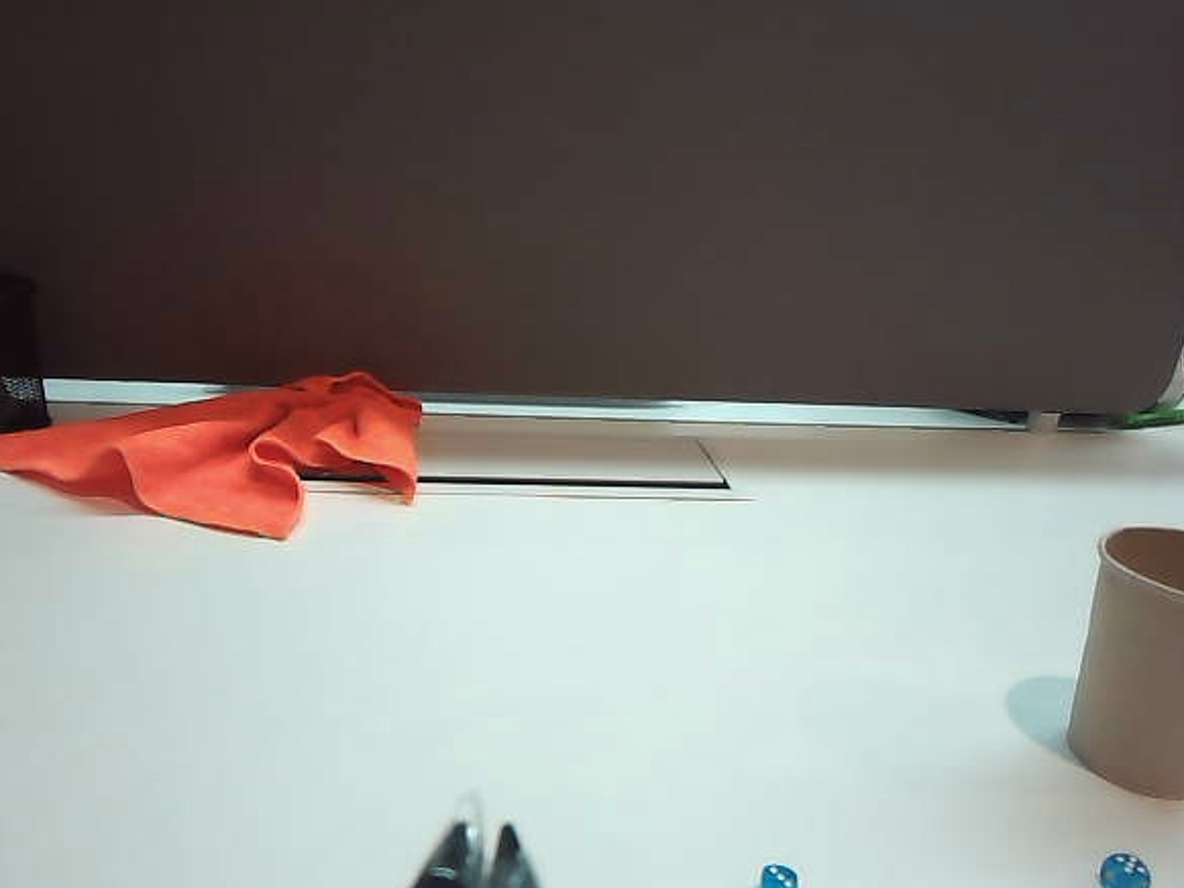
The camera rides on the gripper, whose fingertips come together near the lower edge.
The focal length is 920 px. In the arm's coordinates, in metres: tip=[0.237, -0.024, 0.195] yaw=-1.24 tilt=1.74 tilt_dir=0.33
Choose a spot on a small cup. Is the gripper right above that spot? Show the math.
Small cup: pixel (1138, 703)
Going straight down, the gripper lands: below the image
Error right in the image ≈ 0.236 m
Error up in the image ≈ 0.244 m
Image right, in the arm's axes = (cos(yaw), sin(yaw)) = (cos(-1.24), sin(-1.24)) = (0.325, -0.946)
Image up, in the arm's axes = (-sin(yaw), cos(yaw)) = (0.946, 0.325)
Move = error right × image right + error up × image up = 0.236 × (0.325, -0.946) + 0.244 × (0.946, 0.325) = (0.308, -0.144) m
Goal = tip + move = (0.237, -0.024) + (0.308, -0.144) = (0.545, -0.168) m
Length of the move = √(0.308² + (-0.144)²) = 0.340 m
Lined up (within 0.02 m)? 0.340 ≥ 0.02, so no
